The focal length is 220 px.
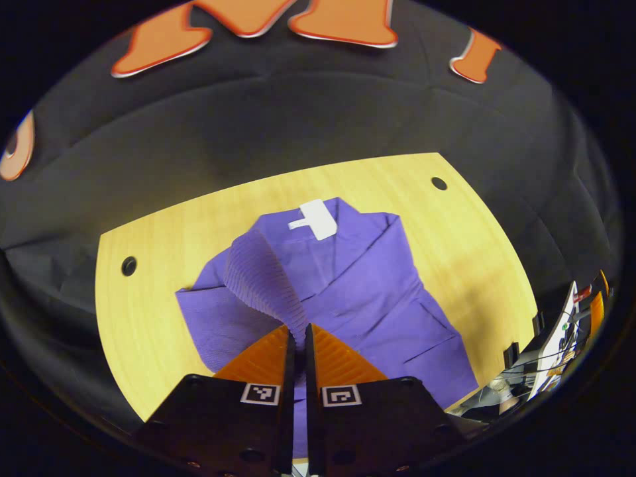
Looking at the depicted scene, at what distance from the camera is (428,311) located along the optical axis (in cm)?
35.9

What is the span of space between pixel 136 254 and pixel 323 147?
1.890 ft

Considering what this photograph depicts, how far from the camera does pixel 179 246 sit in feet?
1.429

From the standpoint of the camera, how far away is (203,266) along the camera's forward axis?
0.414m

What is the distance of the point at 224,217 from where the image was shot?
0.478 meters

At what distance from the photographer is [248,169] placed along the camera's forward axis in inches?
18.18

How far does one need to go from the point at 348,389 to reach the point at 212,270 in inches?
15.60

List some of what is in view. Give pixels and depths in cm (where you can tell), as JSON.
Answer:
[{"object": "wooden bench", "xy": [157, 218], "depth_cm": 45.3}, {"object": "purple sleeve", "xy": [260, 277]}, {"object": "purple garment", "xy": [362, 291], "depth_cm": 38.8}, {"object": "white label", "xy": [317, 218], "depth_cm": 48.3}]

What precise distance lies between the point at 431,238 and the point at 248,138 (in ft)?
1.571

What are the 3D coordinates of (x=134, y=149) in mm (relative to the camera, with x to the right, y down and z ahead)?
(-314, -183, 232)

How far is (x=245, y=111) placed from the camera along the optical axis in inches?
11.05

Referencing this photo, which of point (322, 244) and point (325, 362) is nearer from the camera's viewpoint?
point (325, 362)

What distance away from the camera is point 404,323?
34.8 centimetres

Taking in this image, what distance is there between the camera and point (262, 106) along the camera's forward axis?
0.927ft

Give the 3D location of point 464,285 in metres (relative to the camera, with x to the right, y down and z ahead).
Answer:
(0.355, 0.124, 0.408)

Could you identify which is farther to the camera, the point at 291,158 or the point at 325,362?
the point at 291,158

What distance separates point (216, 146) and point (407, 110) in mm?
432

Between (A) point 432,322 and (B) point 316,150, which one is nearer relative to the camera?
(A) point 432,322
